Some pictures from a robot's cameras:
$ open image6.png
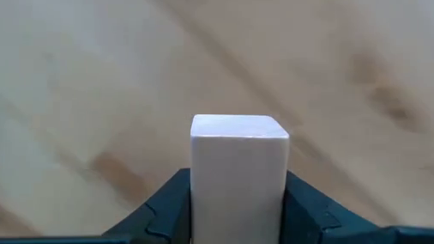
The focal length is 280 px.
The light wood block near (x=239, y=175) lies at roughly 8 centimeters from the camera.
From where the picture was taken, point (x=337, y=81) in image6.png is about 14 centimeters away.
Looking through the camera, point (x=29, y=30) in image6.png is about 12 centimeters away.
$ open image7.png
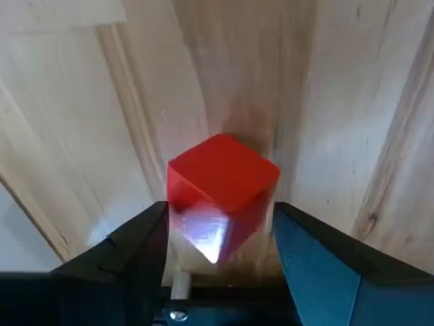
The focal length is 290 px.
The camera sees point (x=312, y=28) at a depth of 9 centimeters.
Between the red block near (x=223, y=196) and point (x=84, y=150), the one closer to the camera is the red block near (x=223, y=196).
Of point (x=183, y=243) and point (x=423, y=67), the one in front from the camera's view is point (x=423, y=67).
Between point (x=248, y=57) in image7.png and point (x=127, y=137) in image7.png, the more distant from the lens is point (x=127, y=137) in image7.png.
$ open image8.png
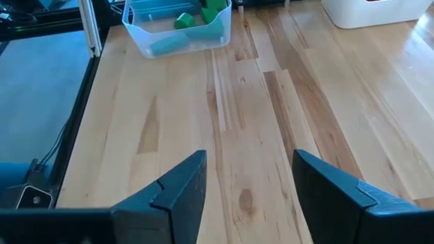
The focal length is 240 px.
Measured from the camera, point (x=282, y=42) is 47 centimeters away.
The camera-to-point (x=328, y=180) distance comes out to 7 centimeters.
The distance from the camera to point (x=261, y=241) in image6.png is 8 centimeters.
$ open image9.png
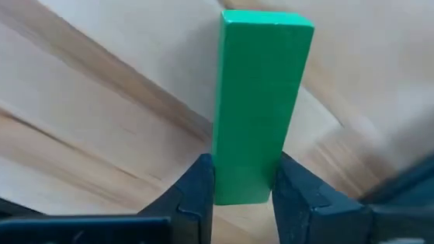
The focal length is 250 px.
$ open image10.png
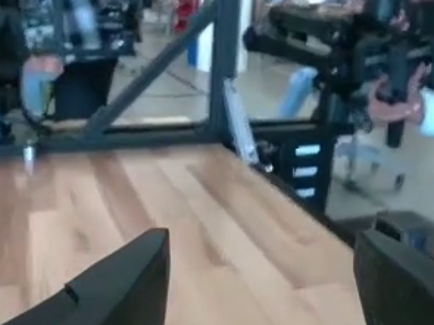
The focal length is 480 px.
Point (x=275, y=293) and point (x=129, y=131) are 46 centimeters apart.
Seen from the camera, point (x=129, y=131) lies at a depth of 81 centimeters.
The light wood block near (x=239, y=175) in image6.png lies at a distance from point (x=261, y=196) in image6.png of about 1 centimeter.
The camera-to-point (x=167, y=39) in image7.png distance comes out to 9 centimeters.
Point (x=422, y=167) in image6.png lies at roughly 15 centimeters from the camera.
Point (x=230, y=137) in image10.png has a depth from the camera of 83 centimeters.
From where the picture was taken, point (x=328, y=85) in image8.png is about 40 centimeters away.
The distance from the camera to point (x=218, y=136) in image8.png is 36 centimeters.
